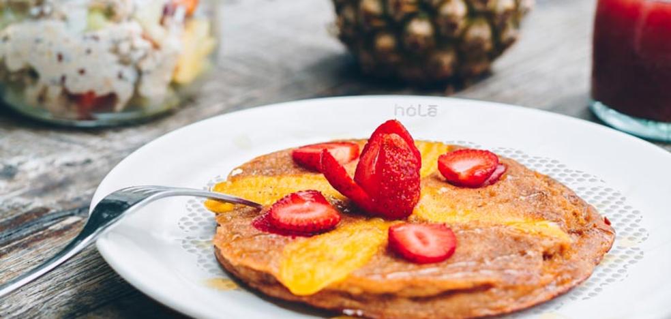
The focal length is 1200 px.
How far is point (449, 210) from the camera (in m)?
0.49
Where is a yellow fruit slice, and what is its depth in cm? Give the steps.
Position in the image: (481, 216)
Edges: (418, 204), (569, 236)
Size in pixels = sqrt((569 - 418)^2 + (236 - 204)^2) = 154 px
Physical size ≈ 6.3 cm
Depth = focal length * physical size / size in pixels = 1200 * 6.3 / 154 = 49.1 cm
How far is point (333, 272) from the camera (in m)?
0.44
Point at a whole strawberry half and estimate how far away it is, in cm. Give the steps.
Position in the image: (381, 174)
Edges: (344, 195), (419, 151)
Size in pixels = sqrt((419 - 344)^2 + (195 - 151)^2) = 87 px
Physical size ≈ 3.5 cm
Depth = focal length * physical size / size in pixels = 1200 * 3.5 / 87 = 48.3 cm
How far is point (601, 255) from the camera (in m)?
0.48
